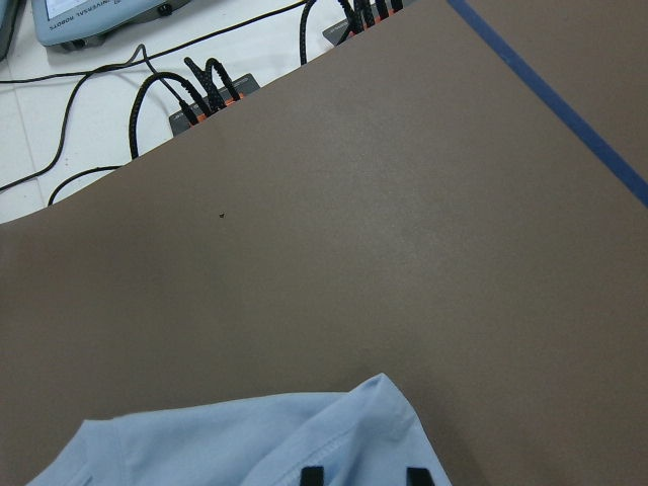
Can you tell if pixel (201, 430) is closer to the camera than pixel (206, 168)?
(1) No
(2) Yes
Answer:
(2) Yes
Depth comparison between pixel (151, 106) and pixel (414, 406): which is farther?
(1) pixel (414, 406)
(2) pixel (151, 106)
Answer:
(2) pixel (151, 106)
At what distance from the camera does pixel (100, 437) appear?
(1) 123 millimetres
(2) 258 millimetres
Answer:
(2) 258 millimetres
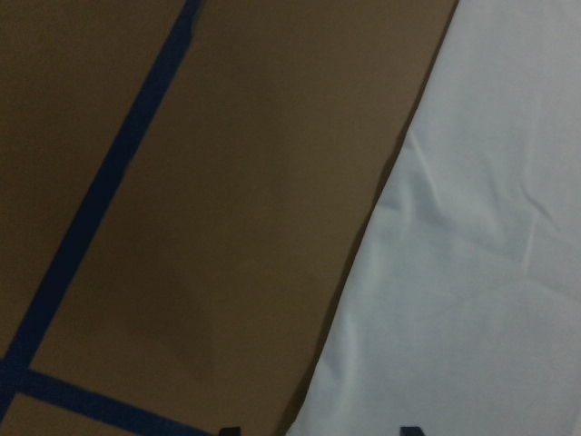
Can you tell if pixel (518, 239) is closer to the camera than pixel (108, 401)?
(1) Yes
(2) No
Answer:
(2) No
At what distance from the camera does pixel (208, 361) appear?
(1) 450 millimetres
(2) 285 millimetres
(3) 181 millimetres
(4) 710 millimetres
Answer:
(3) 181 millimetres
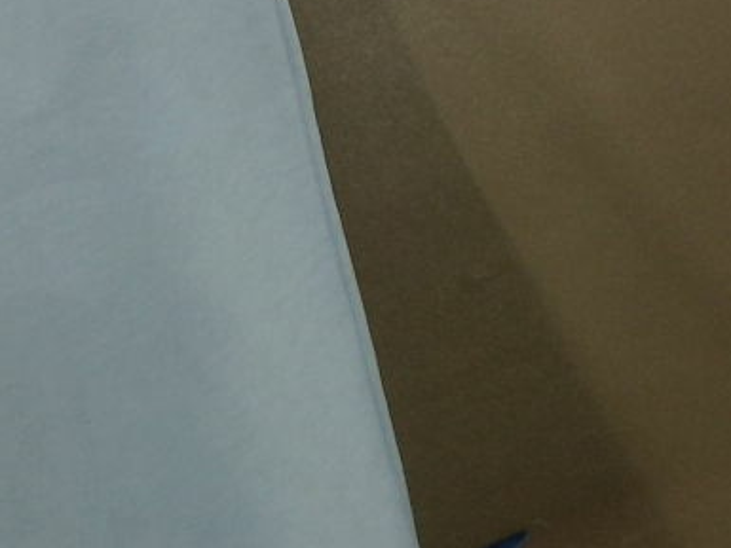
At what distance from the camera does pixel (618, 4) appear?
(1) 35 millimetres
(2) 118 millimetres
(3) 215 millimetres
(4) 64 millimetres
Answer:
(3) 215 millimetres
